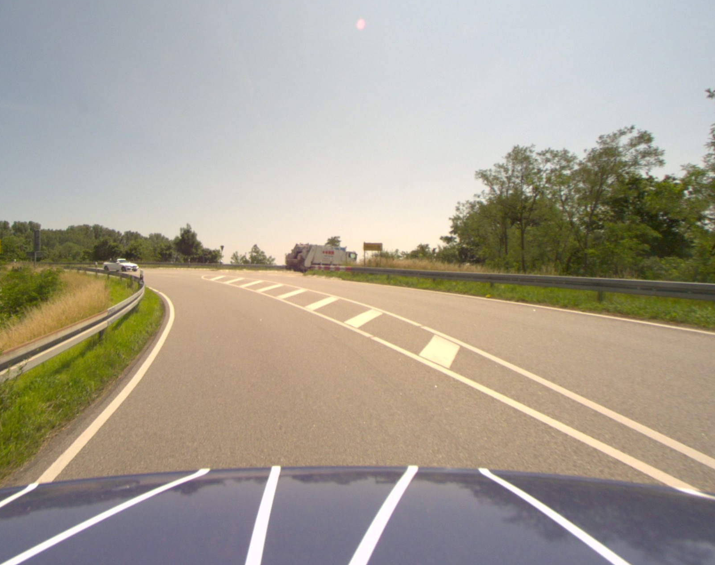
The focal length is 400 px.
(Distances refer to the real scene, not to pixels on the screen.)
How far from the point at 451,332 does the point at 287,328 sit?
11.8 feet

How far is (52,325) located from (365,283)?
642 inches

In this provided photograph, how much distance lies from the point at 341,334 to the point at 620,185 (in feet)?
56.6

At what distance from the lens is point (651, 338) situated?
826cm

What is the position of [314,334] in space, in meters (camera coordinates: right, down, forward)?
(-1.03, 1.12, 8.85)

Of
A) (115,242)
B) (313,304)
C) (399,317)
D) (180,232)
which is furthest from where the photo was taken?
(115,242)

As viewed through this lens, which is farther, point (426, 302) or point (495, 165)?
point (495, 165)

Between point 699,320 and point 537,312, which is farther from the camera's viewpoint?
point 537,312

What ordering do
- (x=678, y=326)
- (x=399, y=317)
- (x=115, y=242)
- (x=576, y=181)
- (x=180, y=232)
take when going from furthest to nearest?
(x=115, y=242) → (x=180, y=232) → (x=576, y=181) → (x=399, y=317) → (x=678, y=326)

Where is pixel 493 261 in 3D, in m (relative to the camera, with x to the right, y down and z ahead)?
(8.19, -1.38, 28.10)

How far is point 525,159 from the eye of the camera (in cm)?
2233

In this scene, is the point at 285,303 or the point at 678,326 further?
the point at 285,303

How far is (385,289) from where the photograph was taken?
63.0ft

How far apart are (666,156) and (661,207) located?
3.07 meters

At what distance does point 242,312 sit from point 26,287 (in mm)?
15514

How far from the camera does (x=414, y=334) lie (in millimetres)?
8834

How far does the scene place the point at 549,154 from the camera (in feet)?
71.2

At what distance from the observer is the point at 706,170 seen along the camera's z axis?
51.6ft

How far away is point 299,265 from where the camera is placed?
46746mm

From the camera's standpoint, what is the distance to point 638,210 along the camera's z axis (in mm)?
19405

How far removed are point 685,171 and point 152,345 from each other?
687 inches

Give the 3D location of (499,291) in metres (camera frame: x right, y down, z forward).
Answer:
(4.48, 0.26, 14.81)

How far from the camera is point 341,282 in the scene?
2414 cm
